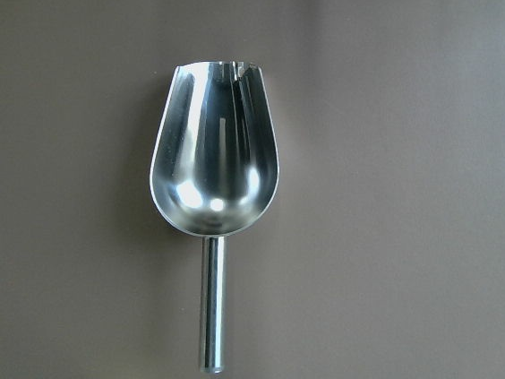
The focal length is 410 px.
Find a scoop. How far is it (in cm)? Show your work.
Location: (213, 175)
Opposite edges: (154, 201), (253, 223)
Apparent size = √((253 - 154)² + (223 - 201)²) = 101 px
Real size ≈ 7.5 cm
Depth = focal length × real size / apparent size = 410 × 7.5 / 101 = 30.4 cm
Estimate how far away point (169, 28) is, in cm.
35.7
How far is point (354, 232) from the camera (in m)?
0.35
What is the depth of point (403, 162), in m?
0.35
